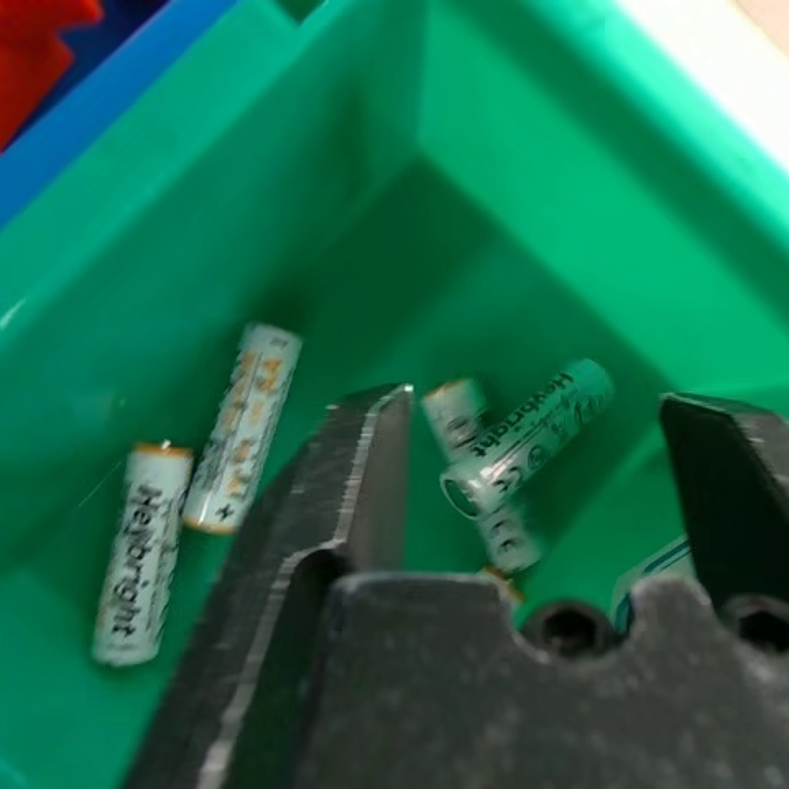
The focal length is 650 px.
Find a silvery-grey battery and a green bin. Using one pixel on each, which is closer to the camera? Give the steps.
Silvery-grey battery: pixel (227, 475), depth ≈ 18.5 cm
Green bin: pixel (490, 189), depth ≈ 20.9 cm
Compare the depths: 18.5 < 20.9
Answer: silvery-grey battery
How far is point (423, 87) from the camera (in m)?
0.182
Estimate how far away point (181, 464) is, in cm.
18.5
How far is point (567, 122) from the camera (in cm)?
14.9
